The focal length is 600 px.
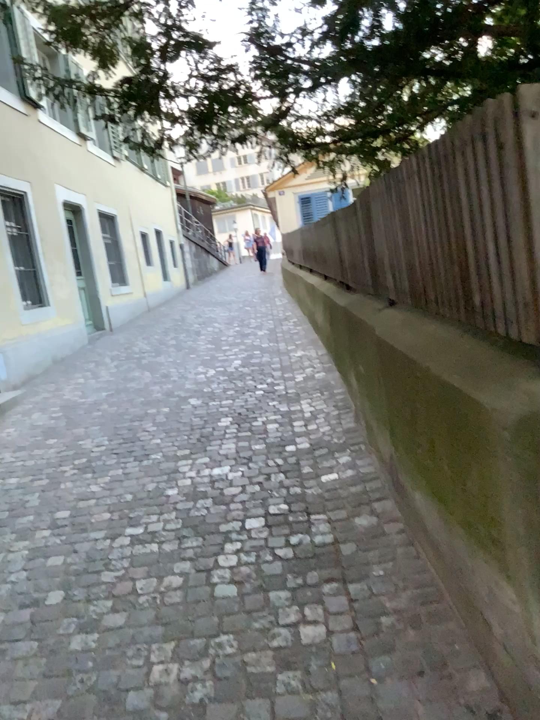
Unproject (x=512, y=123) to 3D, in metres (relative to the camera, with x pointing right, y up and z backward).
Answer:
(0.57, 0.53, -1.40)

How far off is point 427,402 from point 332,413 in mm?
2354

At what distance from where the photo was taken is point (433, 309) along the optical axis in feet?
7.93

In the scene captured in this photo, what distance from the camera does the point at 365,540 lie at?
104 inches

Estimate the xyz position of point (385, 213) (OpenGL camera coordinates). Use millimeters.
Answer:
(553, 656, -2844)

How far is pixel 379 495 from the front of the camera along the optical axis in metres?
3.01

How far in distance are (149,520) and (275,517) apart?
66 cm

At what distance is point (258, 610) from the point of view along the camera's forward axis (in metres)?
2.25

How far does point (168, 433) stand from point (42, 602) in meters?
2.02

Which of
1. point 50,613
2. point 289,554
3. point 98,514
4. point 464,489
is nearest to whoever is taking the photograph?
point 464,489

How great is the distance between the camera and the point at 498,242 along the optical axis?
1.54 m

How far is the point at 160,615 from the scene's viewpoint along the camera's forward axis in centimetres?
228

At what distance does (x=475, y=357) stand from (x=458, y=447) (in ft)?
0.91

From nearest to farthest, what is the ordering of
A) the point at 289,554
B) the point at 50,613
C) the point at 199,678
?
the point at 199,678 → the point at 50,613 → the point at 289,554

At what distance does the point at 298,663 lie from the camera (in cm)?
196

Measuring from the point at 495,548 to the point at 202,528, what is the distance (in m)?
1.66

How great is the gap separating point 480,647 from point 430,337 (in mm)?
1036

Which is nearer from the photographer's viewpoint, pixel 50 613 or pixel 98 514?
pixel 50 613

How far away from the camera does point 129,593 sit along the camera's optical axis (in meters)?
2.45

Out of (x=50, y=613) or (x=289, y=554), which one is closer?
(x=50, y=613)

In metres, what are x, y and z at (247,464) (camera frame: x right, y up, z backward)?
(-0.13, -0.68, -3.66)

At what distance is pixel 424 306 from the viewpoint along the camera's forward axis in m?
2.54
